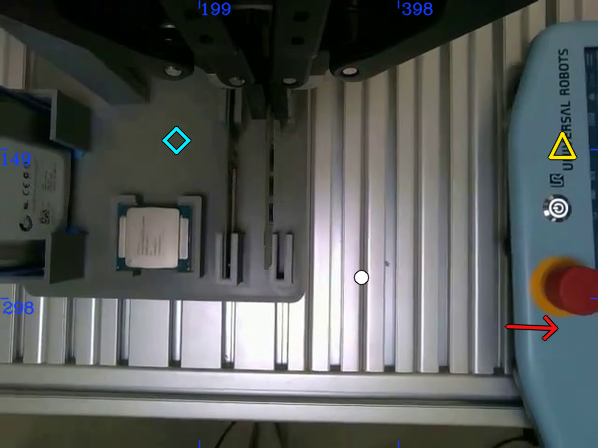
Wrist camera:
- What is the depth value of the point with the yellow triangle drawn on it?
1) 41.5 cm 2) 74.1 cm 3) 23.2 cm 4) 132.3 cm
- 3) 23.2 cm
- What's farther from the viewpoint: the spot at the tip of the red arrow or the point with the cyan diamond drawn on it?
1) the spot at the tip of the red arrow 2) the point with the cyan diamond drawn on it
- 2) the point with the cyan diamond drawn on it
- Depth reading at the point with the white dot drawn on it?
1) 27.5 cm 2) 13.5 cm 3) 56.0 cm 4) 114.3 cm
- 1) 27.5 cm
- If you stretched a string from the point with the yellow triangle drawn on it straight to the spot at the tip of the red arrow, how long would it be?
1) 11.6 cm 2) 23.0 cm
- 1) 11.6 cm
